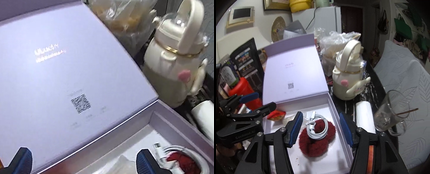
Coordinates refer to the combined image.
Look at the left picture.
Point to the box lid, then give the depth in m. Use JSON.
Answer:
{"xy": [48, 68], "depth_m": 0.222}

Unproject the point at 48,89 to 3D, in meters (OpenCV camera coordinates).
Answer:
(-0.070, 0.003, 0.209)

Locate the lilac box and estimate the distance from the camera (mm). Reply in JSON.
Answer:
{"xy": [185, 125], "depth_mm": 239}

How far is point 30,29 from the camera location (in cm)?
24.3

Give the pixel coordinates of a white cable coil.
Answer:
(187, 163)

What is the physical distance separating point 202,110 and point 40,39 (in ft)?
0.97

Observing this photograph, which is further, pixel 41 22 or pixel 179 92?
pixel 179 92

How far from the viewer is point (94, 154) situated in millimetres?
221

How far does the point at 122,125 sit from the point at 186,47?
14.2cm

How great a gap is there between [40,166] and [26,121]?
0.05 meters

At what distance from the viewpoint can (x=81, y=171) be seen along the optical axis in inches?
8.72

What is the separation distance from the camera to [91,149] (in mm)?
207

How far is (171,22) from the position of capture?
0.829 feet

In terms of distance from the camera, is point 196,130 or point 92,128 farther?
point 196,130

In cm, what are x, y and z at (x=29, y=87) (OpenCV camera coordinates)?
(-9.2, -0.1, 20.2)

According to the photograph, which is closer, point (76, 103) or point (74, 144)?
point (74, 144)

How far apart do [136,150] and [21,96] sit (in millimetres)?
177

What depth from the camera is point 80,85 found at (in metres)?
0.23

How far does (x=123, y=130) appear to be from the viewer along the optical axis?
239 mm

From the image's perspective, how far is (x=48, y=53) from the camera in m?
0.23
